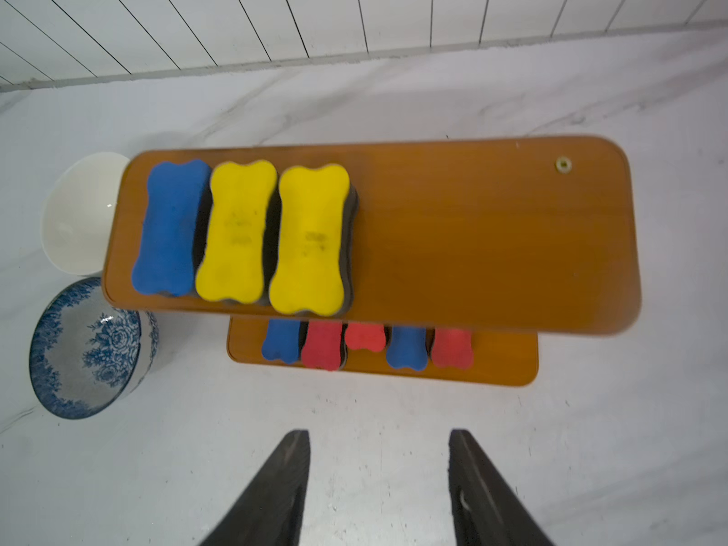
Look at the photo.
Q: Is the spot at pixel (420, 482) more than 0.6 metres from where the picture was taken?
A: No
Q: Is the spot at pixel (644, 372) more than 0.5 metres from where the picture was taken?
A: No
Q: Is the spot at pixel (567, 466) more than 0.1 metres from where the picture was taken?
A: Yes
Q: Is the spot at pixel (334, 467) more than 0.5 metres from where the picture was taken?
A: No
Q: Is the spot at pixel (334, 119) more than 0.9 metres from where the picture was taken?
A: No
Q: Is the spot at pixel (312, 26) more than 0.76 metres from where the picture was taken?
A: No
